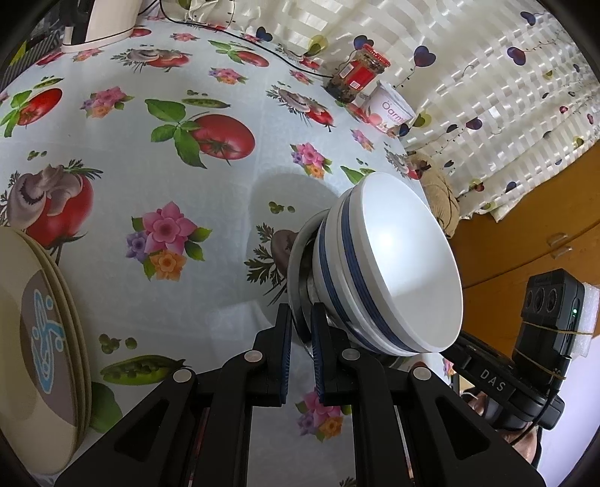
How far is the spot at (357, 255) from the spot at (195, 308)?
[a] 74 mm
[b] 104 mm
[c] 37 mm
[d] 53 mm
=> [b] 104 mm
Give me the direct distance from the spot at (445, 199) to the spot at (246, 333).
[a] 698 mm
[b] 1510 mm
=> [a] 698 mm
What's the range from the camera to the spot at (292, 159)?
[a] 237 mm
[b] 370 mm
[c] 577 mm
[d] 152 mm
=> [a] 237 mm
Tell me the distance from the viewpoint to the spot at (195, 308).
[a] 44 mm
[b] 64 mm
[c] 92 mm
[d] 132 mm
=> [d] 132 mm
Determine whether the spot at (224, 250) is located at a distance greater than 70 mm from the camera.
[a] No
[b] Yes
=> [b] Yes
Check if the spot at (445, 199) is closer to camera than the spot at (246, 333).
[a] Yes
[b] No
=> [b] No
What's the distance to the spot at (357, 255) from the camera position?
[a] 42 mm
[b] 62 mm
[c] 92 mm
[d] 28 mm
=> [c] 92 mm
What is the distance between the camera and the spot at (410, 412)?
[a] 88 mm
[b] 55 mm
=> [b] 55 mm
